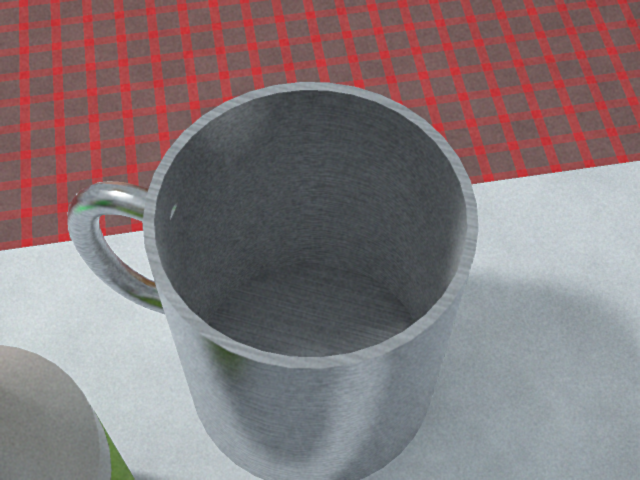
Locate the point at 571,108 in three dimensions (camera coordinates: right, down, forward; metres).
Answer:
(0.401, -0.210, 1.497)

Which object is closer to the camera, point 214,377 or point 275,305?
point 214,377

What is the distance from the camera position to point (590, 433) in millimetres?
338

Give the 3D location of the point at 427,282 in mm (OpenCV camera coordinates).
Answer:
(37, 15, 322)

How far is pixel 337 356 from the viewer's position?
9.21 inches

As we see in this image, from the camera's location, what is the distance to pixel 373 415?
273 millimetres

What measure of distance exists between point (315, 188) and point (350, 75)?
4.049 feet

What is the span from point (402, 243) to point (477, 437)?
0.248 feet

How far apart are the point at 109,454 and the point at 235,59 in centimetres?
135.2

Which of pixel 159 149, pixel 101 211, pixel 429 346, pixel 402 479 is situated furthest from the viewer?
pixel 159 149

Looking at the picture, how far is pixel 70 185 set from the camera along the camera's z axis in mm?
1420

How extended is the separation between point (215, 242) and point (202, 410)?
57 millimetres

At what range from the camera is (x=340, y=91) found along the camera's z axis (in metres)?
0.28

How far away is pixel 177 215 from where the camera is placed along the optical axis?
0.924 feet

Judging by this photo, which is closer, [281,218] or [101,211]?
[101,211]

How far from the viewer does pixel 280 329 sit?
353 millimetres

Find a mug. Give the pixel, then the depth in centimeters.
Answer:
[300, 272], 36.6 centimeters

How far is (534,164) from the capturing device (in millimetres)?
1442
